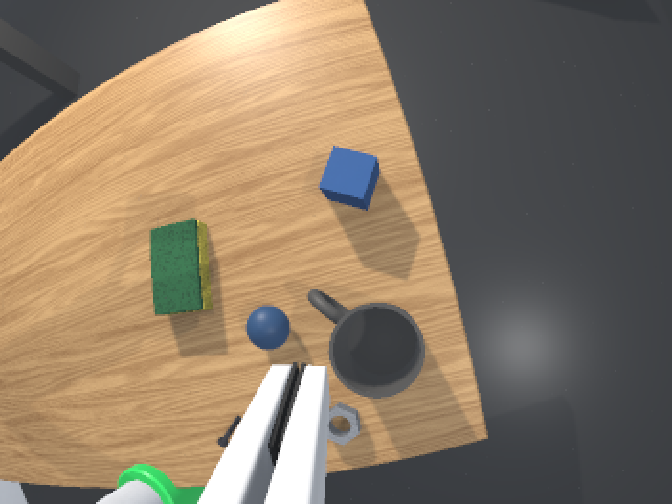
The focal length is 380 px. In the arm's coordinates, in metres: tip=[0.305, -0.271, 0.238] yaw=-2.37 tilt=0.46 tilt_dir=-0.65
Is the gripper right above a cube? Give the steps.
Cube: pixel (349, 177)
Where the gripper would land: (370, 329)
Error right in the image ≈ -0.015 m
Error up in the image ≈ 0.129 m
Image right, in the arm's axes = (cos(yaw), sin(yaw)) = (cos(-2.37), sin(-2.37)) = (-0.717, -0.697)
Image up, in the arm's axes = (-sin(yaw), cos(yaw)) = (0.697, -0.717)
Move = error right * image right + error up * image up = -0.015 * (-0.717, -0.697) + 0.129 * (0.697, -0.717) = (0.101, -0.082) m
Goal = tip + move = (0.305, -0.271) + (0.101, -0.082) = (0.406, -0.353) m
Distance to move = sqrt(0.101^2 + (-0.082)^2) = 0.130 m
Lined up (within 0.02 m)? 0.130 >= 0.02, so no
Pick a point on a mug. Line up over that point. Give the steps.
Mug: pixel (372, 345)
Where the gripper would land: (370, 329)
Error right in the image ≈ 0.001 m
Error up in the image ≈ -0.015 m
Image right, in the arm's axes = (cos(yaw), sin(yaw)) = (cos(-2.37), sin(-2.37)) = (-0.717, -0.697)
Image up, in the arm's axes = (-sin(yaw), cos(yaw)) = (0.697, -0.717)
Move = error right * image right + error up * image up = 0.001 * (-0.717, -0.697) + (-0.015) * (0.697, -0.717) = (-0.011, 0.010) m
Goal = tip + move = (0.305, -0.271) + (-0.011, 0.010) = (0.294, -0.261) m
Distance to move = sqrt((-0.011)^2 + 0.010^2) = 0.015 m
Already lined up (within 0.02 m)? 0.015 < 0.02, so yes
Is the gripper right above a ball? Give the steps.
Ball: pixel (268, 328)
Where the gripper would land: (370, 329)
Error right in the image ≈ -0.083 m
Error up in the image ≈ 0.002 m
Image right, in the arm's axes = (cos(yaw), sin(yaw)) = (cos(-2.37), sin(-2.37)) = (-0.717, -0.697)
Image up, in the arm's axes = (-sin(yaw), cos(yaw)) = (0.697, -0.717)
Move = error right * image right + error up * image up = -0.083 * (-0.717, -0.697) + 0.002 * (0.697, -0.717) = (0.061, 0.056) m
Goal = tip + move = (0.305, -0.271) + (0.061, 0.056) = (0.366, -0.215) m
Distance to move = sqrt(0.061^2 + 0.056^2) = 0.083 m
Lined up (within 0.02 m)? 0.083 >= 0.02, so no
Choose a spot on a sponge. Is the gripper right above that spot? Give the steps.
Sponge: pixel (180, 269)
Where the gripper would land: (370, 329)
Error right in the image ≈ -0.181 m
Error up in the image ≈ 0.056 m
Image right, in the arm's axes = (cos(yaw), sin(yaw)) = (cos(-2.37), sin(-2.37)) = (-0.717, -0.697)
Image up, in the arm's axes = (-sin(yaw), cos(yaw)) = (0.697, -0.717)
Move = error right * image right + error up * image up = -0.181 * (-0.717, -0.697) + 0.056 * (0.697, -0.717) = (0.169, 0.086) m
Goal = tip + move = (0.305, -0.271) + (0.169, 0.086) = (0.474, -0.185) m
Distance to move = sqrt(0.169^2 + 0.086^2) = 0.190 m
Lined up (within 0.02 m)? 0.190 >= 0.02, so no
